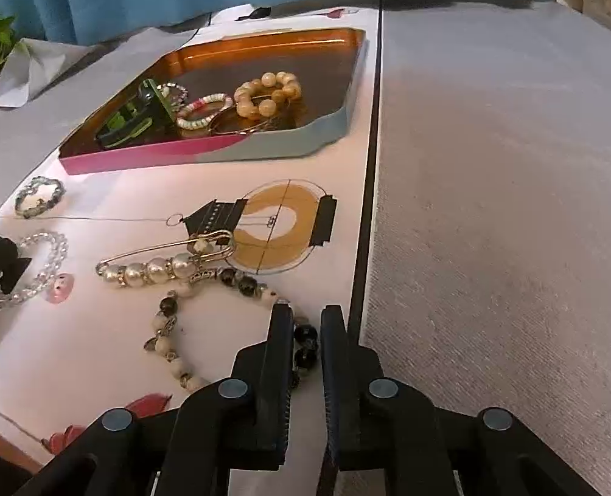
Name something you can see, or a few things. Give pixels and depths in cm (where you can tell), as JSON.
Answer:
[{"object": "pearl pin", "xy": [156, 271], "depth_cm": 16.1}, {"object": "black-and-cream bracelet", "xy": [180, 341]}]

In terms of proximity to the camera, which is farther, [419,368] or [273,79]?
[273,79]

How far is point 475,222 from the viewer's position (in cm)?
15.7

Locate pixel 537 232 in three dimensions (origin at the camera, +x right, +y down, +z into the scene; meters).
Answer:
(0.103, -0.005, 0.144)

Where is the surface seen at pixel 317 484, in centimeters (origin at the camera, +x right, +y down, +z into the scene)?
(0.4, 7.1, 9.5)

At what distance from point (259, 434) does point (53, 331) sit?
140mm

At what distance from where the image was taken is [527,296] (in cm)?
12.5

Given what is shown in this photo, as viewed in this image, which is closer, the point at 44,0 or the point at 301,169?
the point at 301,169

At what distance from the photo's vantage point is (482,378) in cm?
10.9

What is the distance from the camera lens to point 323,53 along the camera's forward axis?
358 millimetres

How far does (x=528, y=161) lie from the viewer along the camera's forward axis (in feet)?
0.582

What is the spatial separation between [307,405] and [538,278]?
3.97 inches

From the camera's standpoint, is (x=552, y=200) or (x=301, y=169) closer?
(x=552, y=200)

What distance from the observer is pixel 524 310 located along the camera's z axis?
0.122 meters

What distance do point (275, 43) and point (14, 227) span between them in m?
0.339

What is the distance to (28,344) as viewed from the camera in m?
0.146

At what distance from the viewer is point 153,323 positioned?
14.7cm

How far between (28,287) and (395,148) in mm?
231
